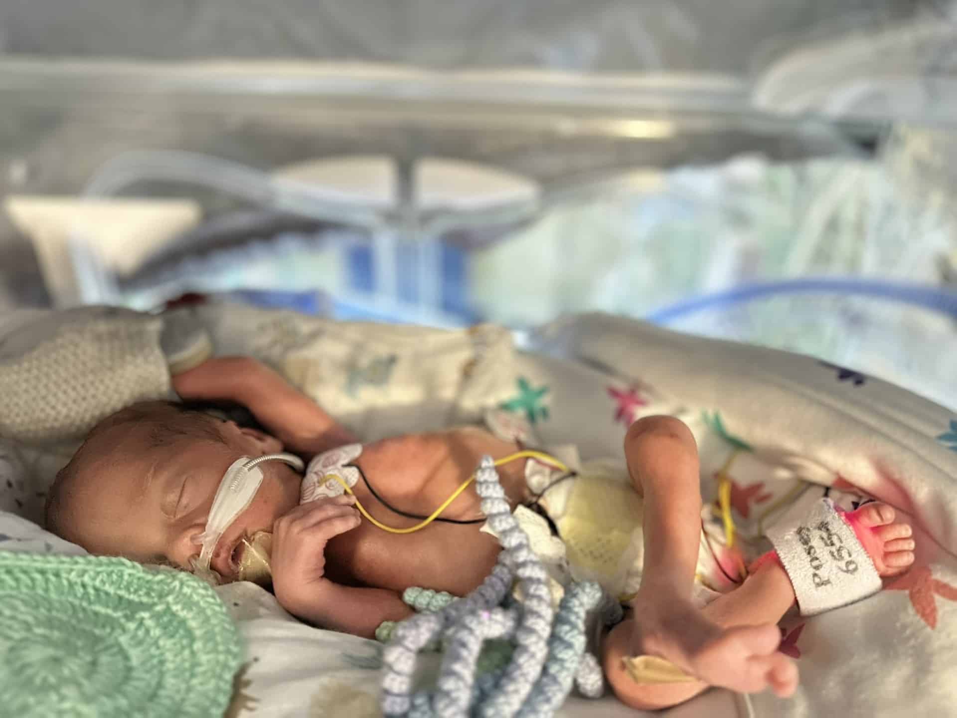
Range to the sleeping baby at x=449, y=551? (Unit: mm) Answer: 392 millimetres
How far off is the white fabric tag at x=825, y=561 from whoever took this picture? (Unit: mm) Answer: 360 millimetres
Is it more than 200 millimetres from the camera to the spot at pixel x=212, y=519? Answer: yes
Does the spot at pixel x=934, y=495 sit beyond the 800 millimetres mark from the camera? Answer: no
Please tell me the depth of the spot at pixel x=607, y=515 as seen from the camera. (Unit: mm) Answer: 401 millimetres
